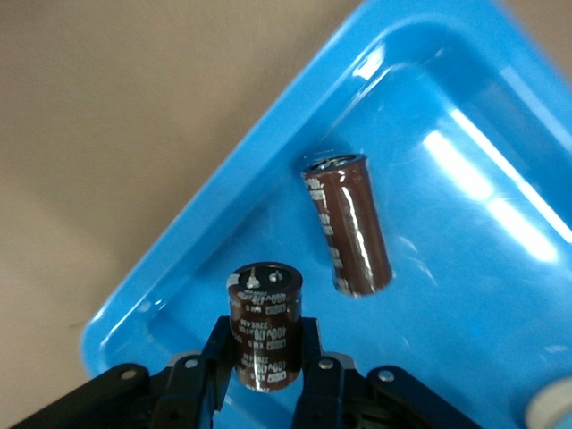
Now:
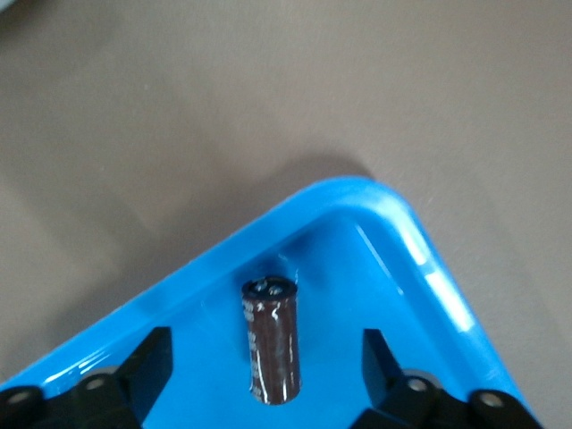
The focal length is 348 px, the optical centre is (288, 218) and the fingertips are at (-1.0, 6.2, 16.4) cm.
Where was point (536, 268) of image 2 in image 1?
out of view
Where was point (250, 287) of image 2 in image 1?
[312, 168]
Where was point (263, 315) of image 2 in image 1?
[332, 187]
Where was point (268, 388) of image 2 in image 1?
[354, 275]
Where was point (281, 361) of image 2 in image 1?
[362, 240]
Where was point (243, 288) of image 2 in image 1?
[304, 171]
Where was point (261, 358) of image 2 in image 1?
[340, 242]
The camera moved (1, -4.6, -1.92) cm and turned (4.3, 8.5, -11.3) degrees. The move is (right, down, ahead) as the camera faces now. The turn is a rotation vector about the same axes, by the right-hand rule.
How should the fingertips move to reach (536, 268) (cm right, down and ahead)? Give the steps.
In image 1: out of view, so can't triangulate
Estimated depth ≈ 18.9 cm
Right of the camera ≈ 13.7 cm
Down from the camera ≈ 2.8 cm
From the fingertips = (right, down, depth) - fingertips = (13.7, 2.8, 18.9) - (-1.0, 6.2, 16.4) = (14.7, -3.4, 2.5) cm
Between the fingers? no
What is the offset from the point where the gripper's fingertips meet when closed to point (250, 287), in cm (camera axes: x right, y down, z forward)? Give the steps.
In image 1: (312, 168)
Lens distortion: small
With the camera's turn undone = (312, 168) rotated by (-4.3, -8.5, 11.3) degrees = (267, 195)
Parallax in y = 195 - 287 = -92 px
Pixels from centre = 195 - 218 = -23 px
Depth = (focal length × move down - pixels from centre × move ahead) / parallax = (348 × (-4.6) - (-23) × (-1.92)) / (-92) = (-1600.8 - 44.16) / (-92) = -1644.96 / (-92) = 17.9 cm
Right of the camera = (x - centre x) × depth / focal length = (250 - 288) × 17.9 / 348 = -2.0 cm
Down from the camera = (y - centre y) × depth / focal length = (287 - 218) × 17.9 / 348 = 3.5 cm
From the fingertips = (right, down, depth) - fingertips = (-2.0, 3.5, 17.9) - (-1.0, 6.2, 16.4) = (-1.0, -2.7, 1.5) cm
Between the fingers? no
